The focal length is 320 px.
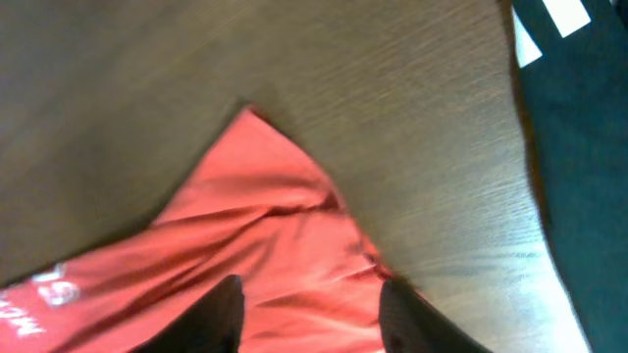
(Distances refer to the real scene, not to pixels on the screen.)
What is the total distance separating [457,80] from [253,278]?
25.7cm

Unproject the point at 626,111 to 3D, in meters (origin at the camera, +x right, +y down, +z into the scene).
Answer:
(0.196, -0.040, 0.197)

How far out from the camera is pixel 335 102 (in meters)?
0.255

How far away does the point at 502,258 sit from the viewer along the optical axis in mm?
259

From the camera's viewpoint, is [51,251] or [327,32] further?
[51,251]

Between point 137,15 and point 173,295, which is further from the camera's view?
point 173,295

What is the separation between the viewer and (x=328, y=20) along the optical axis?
0.239 metres

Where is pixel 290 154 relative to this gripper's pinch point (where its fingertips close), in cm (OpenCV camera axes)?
(-1.7, -5.3, 18.1)

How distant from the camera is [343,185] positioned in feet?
0.897

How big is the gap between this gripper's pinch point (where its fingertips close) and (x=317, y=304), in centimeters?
23.8

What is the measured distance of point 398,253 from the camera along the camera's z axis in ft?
0.915

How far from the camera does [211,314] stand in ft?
0.222

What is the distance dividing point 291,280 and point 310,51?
21.1cm

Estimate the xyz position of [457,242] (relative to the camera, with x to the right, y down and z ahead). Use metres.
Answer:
(0.122, 0.056, 0.264)

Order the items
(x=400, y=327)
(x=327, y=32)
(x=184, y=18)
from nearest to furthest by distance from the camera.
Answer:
1. (x=400, y=327)
2. (x=327, y=32)
3. (x=184, y=18)

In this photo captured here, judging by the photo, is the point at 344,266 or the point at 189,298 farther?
the point at 189,298

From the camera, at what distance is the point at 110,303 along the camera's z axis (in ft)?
1.230

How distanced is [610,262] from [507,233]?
6.8cm

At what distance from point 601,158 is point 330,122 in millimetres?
187

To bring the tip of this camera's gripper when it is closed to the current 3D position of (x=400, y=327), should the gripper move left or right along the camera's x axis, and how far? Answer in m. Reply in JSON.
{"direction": "right", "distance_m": 0.021}

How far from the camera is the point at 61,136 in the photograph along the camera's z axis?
0.332 meters

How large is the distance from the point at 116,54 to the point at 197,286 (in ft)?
0.794

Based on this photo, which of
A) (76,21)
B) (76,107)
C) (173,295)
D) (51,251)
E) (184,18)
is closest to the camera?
(184,18)

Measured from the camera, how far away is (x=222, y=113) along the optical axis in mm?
282

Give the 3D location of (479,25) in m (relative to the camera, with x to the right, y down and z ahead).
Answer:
(0.116, -0.103, 0.217)

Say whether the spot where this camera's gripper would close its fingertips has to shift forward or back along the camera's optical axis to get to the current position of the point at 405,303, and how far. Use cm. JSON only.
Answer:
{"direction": "back", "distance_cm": 2.1}

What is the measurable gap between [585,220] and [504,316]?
0.105 m
